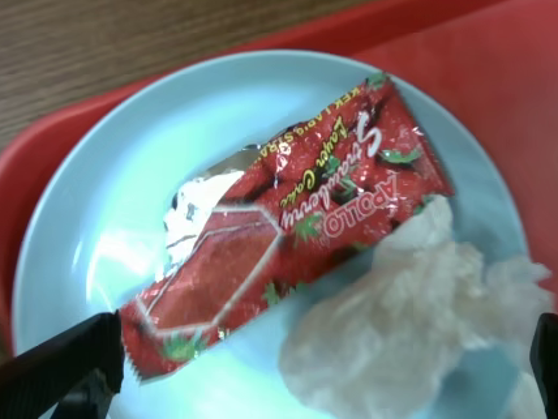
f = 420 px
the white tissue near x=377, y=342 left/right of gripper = right
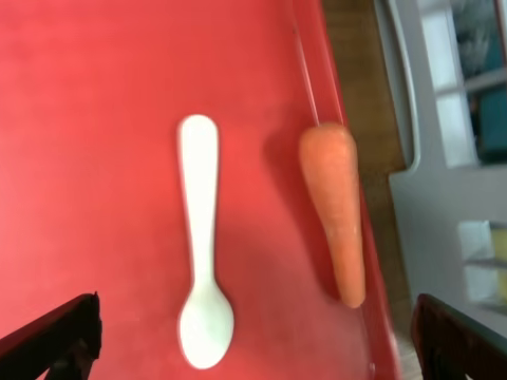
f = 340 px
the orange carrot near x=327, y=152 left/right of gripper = right
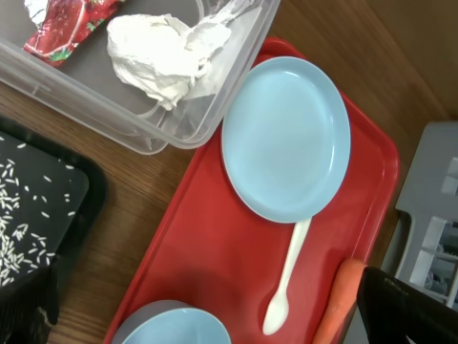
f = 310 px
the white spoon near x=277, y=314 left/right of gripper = right
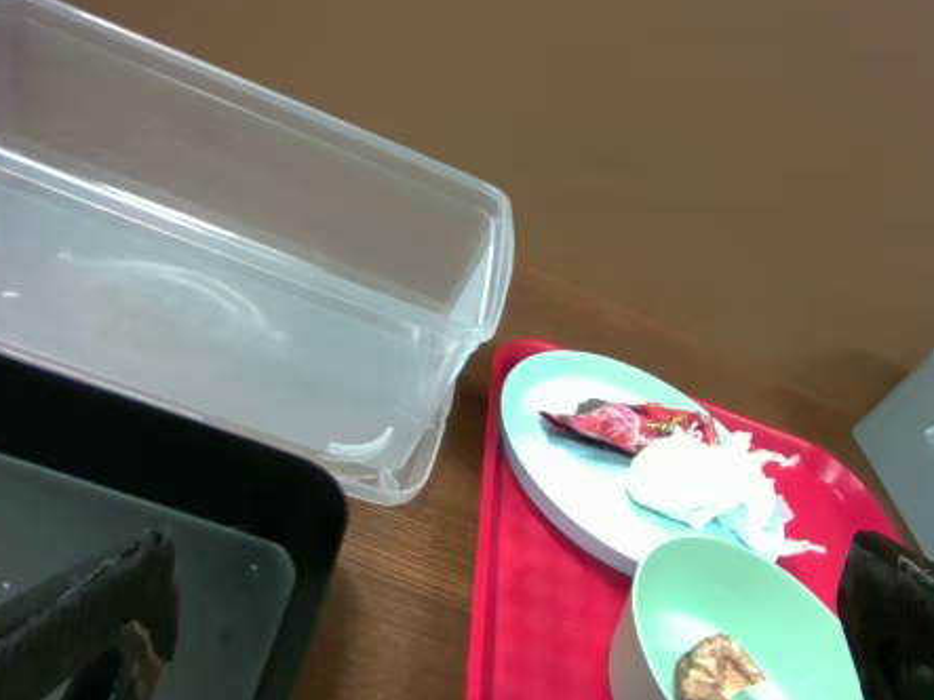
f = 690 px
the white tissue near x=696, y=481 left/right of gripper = right
